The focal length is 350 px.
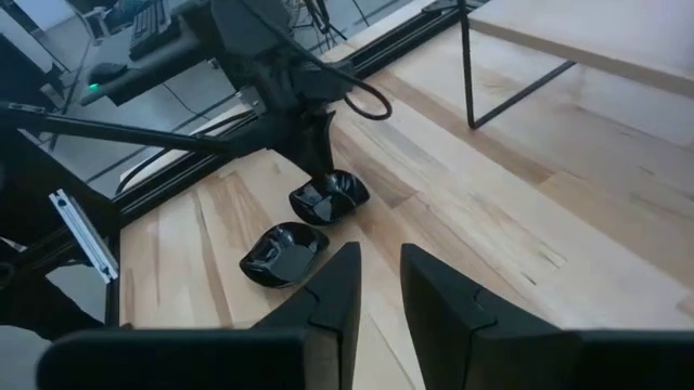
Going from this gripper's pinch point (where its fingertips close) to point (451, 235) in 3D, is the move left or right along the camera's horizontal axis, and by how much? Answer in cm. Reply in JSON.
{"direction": "right", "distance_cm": 9.9}

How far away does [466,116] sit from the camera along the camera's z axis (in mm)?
481

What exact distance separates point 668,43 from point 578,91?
0.212 meters

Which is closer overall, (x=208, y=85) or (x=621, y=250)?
(x=621, y=250)

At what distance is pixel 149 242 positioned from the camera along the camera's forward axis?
533mm

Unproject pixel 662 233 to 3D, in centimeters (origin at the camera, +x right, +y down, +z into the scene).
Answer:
(27.3, 3.2, 30.4)

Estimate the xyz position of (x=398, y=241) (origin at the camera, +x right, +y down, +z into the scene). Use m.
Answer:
(0.056, 0.049, 0.389)

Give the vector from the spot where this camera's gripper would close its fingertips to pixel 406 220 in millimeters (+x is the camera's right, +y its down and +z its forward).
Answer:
(56, 9, 294)

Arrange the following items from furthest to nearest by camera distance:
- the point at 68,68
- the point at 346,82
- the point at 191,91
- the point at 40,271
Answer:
the point at 68,68
the point at 191,91
the point at 40,271
the point at 346,82

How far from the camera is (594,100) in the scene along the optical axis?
16.68 inches

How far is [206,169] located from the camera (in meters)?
0.594

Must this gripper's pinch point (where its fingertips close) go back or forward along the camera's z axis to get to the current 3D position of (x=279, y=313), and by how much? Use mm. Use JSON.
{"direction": "back", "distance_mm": 45}

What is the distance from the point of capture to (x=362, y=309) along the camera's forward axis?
0.351 metres

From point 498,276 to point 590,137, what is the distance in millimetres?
204

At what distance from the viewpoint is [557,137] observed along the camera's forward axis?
1.337ft

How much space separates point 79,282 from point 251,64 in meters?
0.433

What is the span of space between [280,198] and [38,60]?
414.1 cm

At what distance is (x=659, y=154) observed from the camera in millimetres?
351

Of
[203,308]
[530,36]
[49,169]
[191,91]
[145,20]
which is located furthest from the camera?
[191,91]

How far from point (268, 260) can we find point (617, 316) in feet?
1.053

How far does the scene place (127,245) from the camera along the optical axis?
1.790 feet

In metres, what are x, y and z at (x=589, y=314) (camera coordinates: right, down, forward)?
(0.195, 0.096, 0.282)

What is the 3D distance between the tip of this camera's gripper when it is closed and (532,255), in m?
0.276

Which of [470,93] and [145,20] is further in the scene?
[145,20]

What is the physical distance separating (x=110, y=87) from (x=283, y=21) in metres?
0.767

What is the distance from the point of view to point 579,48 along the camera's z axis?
27.1 cm

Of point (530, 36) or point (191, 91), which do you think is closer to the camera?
point (530, 36)
